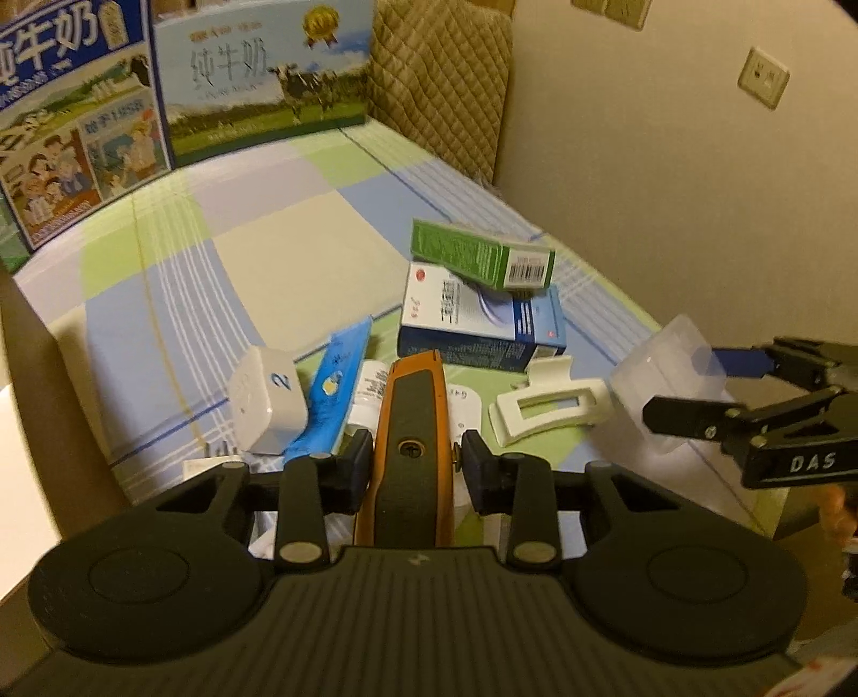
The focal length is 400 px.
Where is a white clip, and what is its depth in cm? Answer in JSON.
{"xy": [549, 380], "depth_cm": 26.2}
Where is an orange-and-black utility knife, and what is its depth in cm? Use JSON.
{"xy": [406, 509], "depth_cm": 11.0}
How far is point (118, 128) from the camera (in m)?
0.31
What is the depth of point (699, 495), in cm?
24.3
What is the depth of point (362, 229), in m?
0.37
